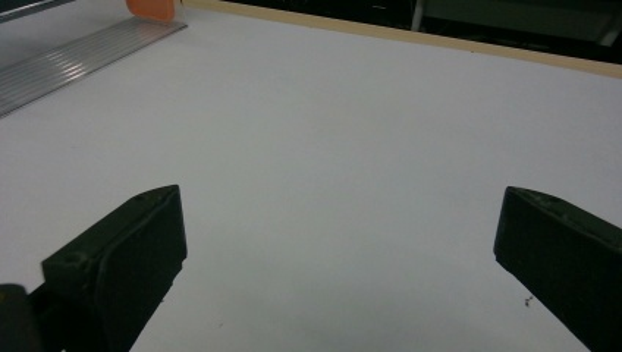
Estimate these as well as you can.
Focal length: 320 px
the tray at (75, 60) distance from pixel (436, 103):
15.4 inches
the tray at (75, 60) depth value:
14.1 inches
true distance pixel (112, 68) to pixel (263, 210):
10.7 inches
